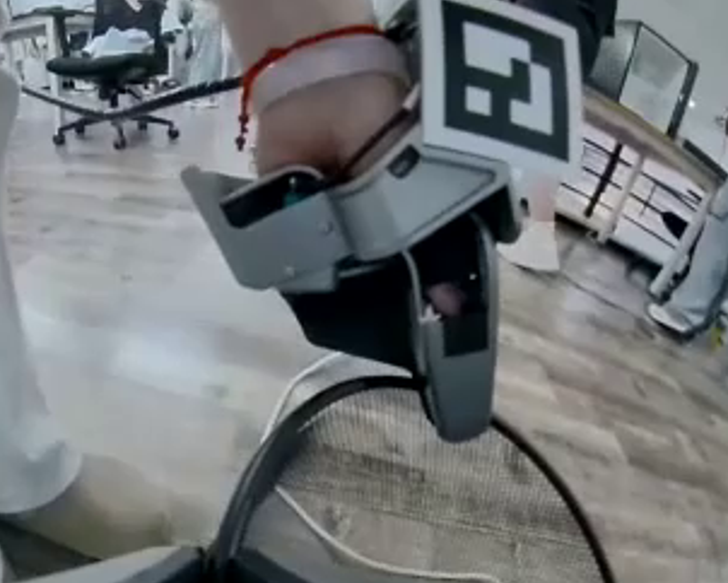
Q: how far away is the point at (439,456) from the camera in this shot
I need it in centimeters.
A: around 54.4 centimeters
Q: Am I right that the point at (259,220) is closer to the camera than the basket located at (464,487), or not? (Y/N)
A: Y
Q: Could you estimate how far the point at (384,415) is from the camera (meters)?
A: around 0.576 meters
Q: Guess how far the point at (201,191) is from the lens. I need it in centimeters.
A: around 14.3 centimeters
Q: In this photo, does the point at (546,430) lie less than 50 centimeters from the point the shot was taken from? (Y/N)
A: N
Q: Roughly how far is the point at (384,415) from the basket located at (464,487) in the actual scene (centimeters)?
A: around 16.3 centimeters
